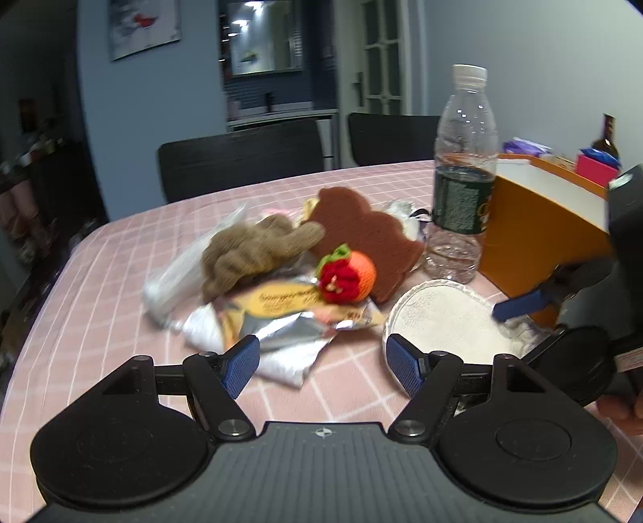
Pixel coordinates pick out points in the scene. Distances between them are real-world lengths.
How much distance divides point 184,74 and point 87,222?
2.12 metres

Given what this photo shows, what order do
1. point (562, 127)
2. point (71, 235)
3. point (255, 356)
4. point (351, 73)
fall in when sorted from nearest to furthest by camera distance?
1. point (255, 356)
2. point (562, 127)
3. point (351, 73)
4. point (71, 235)

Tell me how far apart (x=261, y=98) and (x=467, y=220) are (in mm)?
2432

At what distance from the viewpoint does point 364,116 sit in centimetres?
79.6

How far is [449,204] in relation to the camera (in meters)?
0.27

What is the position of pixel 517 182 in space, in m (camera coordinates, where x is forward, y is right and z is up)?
(0.420, 0.327, 0.147)

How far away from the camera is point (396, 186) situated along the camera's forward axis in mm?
590

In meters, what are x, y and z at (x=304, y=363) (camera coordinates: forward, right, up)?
(0.220, -0.015, -0.072)

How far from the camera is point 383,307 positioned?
0.29 metres

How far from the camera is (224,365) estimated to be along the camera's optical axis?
0.10m

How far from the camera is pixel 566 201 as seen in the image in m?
0.35

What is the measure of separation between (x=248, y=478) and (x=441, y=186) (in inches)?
11.35

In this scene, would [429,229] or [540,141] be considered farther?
[540,141]

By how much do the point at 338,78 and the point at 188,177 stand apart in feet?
5.43

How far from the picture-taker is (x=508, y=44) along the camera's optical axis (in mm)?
670

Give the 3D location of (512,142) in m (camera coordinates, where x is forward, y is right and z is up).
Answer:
(0.759, 0.599, 0.403)

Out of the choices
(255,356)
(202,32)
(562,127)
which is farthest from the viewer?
(202,32)

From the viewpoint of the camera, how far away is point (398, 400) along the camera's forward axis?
20.6 centimetres

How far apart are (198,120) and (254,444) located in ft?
6.45

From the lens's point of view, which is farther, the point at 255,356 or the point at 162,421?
the point at 255,356

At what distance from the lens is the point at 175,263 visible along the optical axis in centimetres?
27.2

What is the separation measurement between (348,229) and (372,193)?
29.6 cm

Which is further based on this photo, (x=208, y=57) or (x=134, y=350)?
(x=208, y=57)
